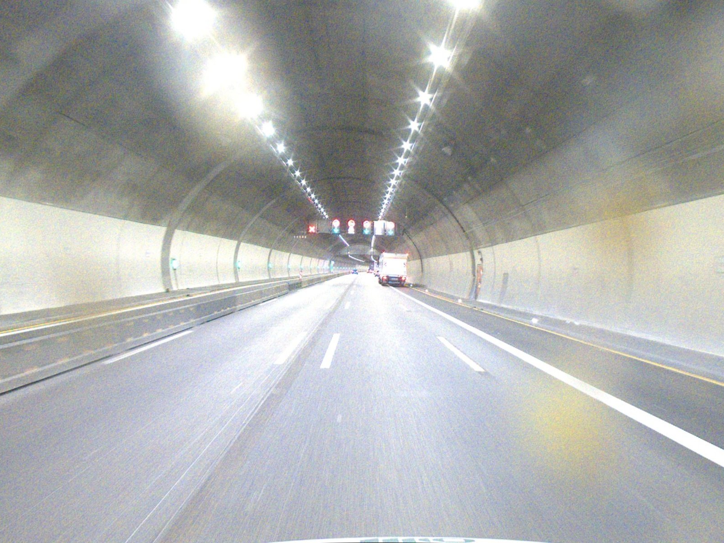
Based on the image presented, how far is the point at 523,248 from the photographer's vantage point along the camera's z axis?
3203 cm

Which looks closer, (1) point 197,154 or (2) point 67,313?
(2) point 67,313

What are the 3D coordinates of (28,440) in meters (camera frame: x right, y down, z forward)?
(-2.96, 1.43, 6.56)

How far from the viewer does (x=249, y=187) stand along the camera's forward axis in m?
44.8

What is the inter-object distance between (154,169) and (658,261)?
19.1m

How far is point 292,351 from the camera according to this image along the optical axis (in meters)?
13.7

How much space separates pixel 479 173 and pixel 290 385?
23645mm

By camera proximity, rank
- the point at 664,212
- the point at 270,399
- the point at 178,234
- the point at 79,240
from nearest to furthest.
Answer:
the point at 270,399, the point at 664,212, the point at 79,240, the point at 178,234

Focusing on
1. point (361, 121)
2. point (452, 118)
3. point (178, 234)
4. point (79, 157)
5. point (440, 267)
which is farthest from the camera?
point (440, 267)

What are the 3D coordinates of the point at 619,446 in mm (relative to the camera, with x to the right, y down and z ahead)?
(2320, 1502, 6547)

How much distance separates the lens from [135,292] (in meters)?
30.8

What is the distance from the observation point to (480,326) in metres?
21.3

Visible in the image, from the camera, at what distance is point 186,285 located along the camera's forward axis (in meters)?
39.8

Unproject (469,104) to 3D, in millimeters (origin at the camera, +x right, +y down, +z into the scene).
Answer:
(3575, -5310, 24233)

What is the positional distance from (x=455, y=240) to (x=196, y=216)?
66.5ft

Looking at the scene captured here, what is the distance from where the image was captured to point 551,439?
6747 mm

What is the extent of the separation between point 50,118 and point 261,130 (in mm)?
14771

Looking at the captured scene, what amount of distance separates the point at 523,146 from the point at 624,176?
19.8ft

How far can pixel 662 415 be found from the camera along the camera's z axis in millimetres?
8169

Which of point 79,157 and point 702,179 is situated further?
point 79,157

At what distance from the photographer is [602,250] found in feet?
71.0

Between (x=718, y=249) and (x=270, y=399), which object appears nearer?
(x=270, y=399)

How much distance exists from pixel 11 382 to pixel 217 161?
26.5 m
